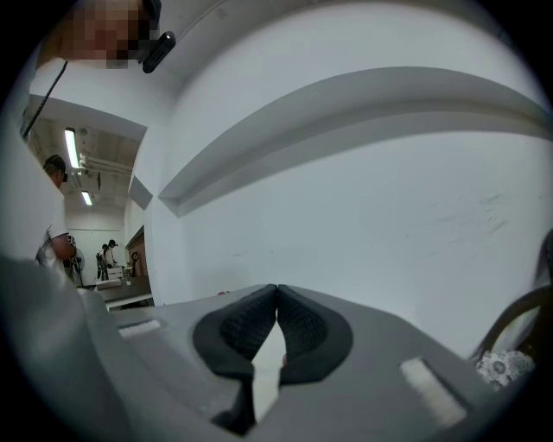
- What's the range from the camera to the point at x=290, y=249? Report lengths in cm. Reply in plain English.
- Estimated at 43.9 cm.
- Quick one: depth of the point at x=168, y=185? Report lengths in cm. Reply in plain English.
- Close to 63.9 cm.
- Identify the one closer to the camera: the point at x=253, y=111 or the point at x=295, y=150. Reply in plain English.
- The point at x=253, y=111 sits closer.
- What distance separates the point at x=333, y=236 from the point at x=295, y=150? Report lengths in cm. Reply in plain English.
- Around 33.7 cm.
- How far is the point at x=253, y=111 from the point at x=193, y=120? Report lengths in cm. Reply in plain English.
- Roughly 50.1 cm.
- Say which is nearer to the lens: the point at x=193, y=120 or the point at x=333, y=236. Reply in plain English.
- The nearer one is the point at x=333, y=236.
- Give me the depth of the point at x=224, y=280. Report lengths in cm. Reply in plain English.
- Estimated at 57.7 cm.
